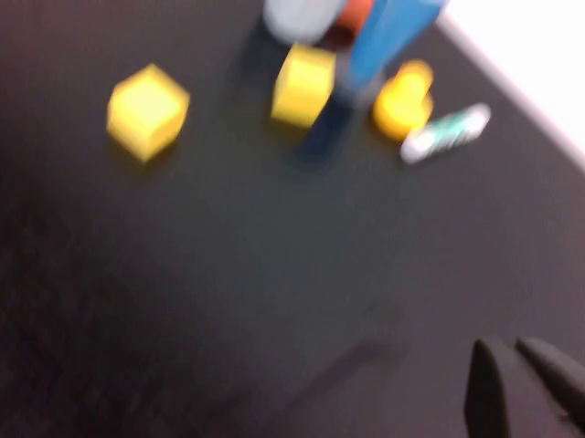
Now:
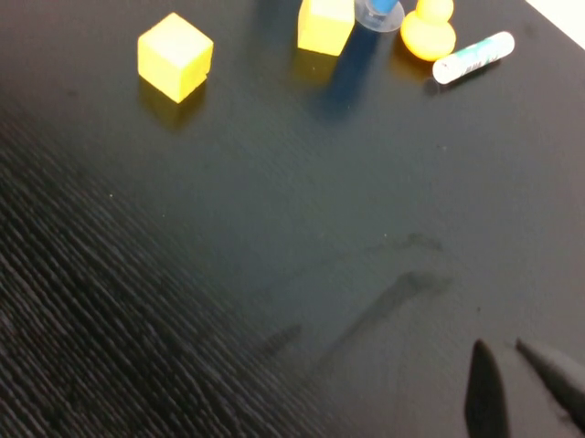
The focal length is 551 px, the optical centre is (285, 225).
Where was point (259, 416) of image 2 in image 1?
out of view
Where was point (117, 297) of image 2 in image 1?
[69, 342]
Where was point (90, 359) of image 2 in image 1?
[35, 407]
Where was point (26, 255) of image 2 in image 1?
out of view
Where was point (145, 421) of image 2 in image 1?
out of view
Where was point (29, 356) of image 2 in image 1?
out of view
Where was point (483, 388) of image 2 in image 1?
on the gripper
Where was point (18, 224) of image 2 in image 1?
out of view
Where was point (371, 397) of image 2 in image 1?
out of view
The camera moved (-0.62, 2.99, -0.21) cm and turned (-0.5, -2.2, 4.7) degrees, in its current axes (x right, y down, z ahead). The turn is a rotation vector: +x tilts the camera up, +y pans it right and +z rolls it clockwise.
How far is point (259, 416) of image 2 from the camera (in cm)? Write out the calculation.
Same point in image 1: out of view, so can't triangulate
Depth ~ 31.1 cm
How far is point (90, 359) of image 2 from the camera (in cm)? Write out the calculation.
Same point in image 1: (35, 407)
Lens distortion: small
Corrected for the turn = (35, 407) rotated by (0.5, 2.2, -4.7) degrees = (76, 417)
Disparity in y = 417 - 359 = 58 px
Pixels from centre = 417 - 225 = 192 px
Depth = (focal length * move down - pixels from centre * move ahead) / disparity = (551 * 2.99 - 192 * (-0.21)) / 58 = (1647.49 - (-40.32)) / 58 = 1687.81 / 58 = 29.1 cm
